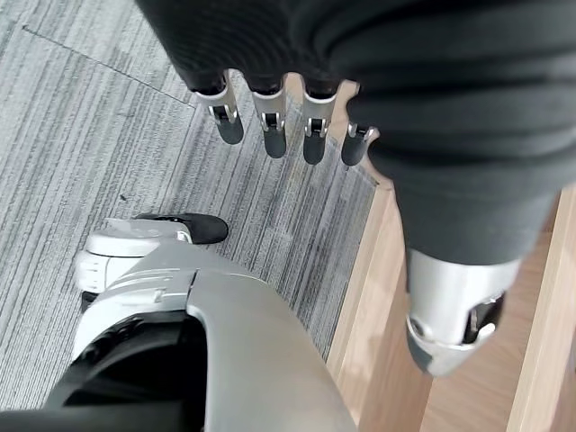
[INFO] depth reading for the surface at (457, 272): 7 centimeters
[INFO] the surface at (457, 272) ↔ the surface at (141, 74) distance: 69 centimeters
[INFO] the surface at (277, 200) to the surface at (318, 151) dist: 51 centimeters
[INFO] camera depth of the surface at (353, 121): 7 centimeters
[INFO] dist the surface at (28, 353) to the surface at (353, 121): 72 centimeters
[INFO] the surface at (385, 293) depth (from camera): 77 centimeters
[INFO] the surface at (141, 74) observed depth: 57 centimeters
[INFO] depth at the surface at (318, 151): 19 centimeters
